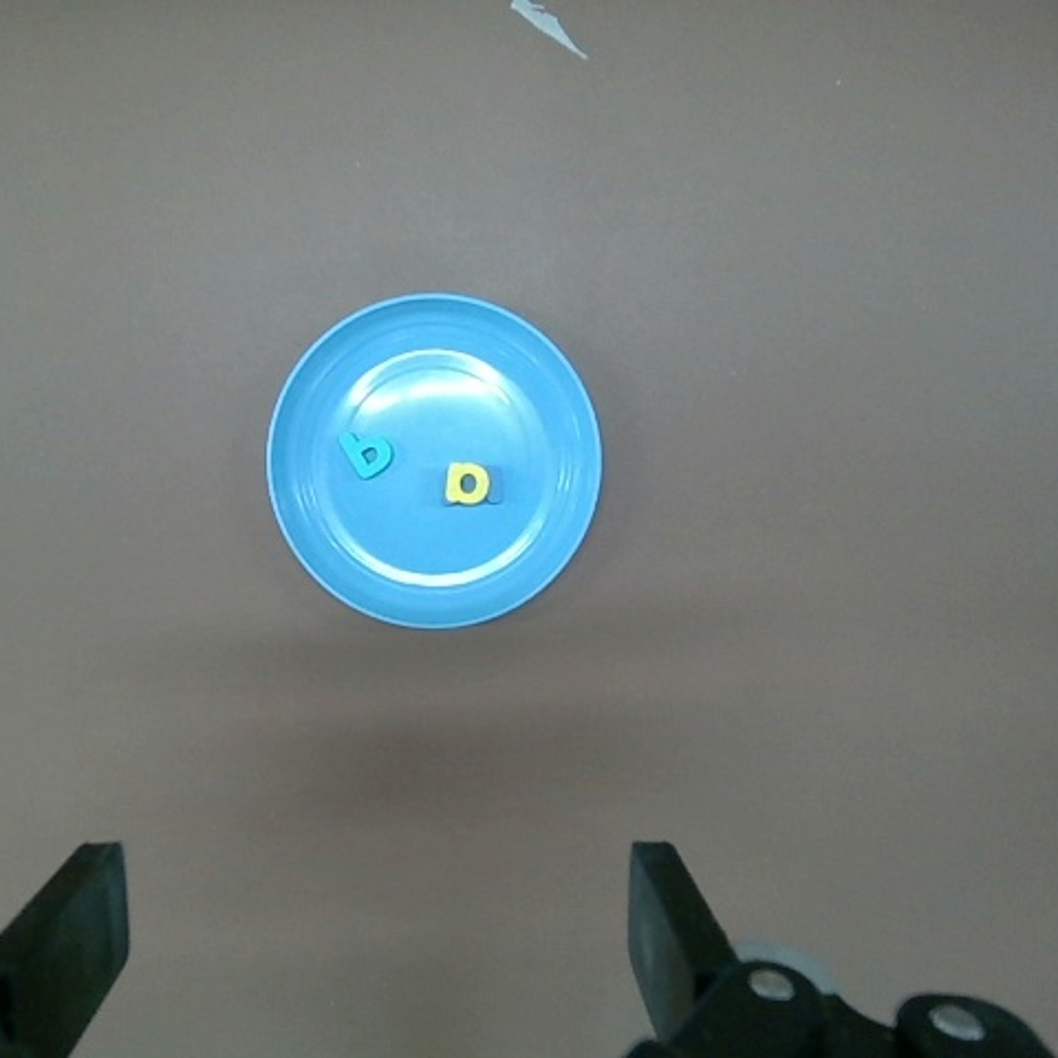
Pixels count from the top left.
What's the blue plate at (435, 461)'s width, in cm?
approximately 19.7 centimeters
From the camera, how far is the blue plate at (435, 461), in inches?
approximately 20.6 inches
